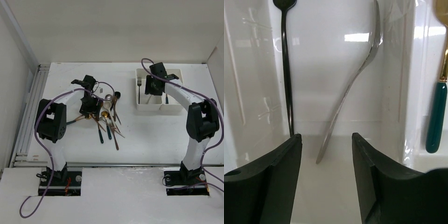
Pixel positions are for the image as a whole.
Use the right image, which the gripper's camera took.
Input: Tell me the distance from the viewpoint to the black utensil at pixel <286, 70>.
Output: 21.0 cm.
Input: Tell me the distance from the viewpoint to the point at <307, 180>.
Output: 25.3 cm.
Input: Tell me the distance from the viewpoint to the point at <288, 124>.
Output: 23.1 cm.
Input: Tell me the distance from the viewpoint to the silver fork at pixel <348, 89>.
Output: 20.8 cm.
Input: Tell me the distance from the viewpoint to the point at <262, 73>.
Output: 18.4 cm.
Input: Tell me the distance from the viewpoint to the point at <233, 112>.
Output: 14.2 cm.
